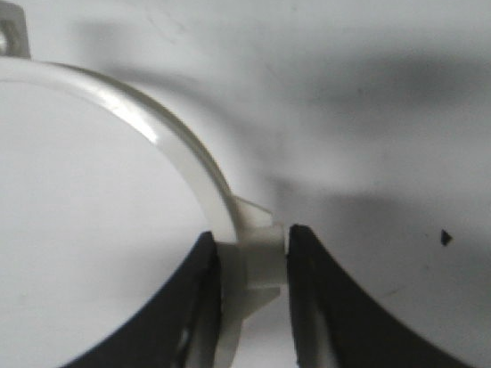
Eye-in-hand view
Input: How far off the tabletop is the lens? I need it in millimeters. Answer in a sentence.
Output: It's 161 millimetres up.
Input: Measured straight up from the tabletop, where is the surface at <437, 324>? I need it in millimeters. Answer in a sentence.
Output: It's 0 millimetres up.
